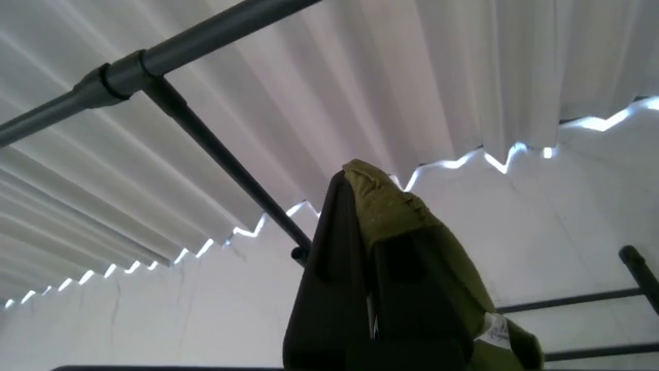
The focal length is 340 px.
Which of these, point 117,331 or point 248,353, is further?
point 117,331

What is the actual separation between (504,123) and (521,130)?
13.5 cm

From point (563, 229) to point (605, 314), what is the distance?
28.4cm

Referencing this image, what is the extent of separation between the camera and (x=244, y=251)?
5.458ft

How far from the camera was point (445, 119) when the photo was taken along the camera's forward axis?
123.9 cm

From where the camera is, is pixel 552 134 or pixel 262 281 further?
pixel 262 281

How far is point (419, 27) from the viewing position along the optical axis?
970 mm

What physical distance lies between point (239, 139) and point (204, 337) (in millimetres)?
904

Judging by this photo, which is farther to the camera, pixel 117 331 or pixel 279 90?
pixel 117 331

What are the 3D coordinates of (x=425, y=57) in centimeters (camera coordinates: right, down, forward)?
(30.7, -41.3, 104.8)

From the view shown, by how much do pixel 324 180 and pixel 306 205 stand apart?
203 mm

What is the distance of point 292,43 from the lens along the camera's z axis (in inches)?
39.32

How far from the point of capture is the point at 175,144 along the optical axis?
1.294 meters

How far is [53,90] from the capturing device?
1.055 m

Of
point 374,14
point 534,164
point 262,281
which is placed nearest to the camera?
point 374,14

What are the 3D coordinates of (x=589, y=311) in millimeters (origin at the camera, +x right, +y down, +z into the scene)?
(768, 363, 977)

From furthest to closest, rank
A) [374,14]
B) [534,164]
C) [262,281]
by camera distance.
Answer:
[262,281] > [534,164] > [374,14]

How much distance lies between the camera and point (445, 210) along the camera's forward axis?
1.345 m

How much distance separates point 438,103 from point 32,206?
5.659ft

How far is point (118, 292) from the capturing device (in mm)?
1880

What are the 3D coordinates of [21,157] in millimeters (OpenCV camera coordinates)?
(-1153, -117, 1240)

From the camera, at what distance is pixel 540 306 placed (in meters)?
1.027

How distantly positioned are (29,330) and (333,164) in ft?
7.118
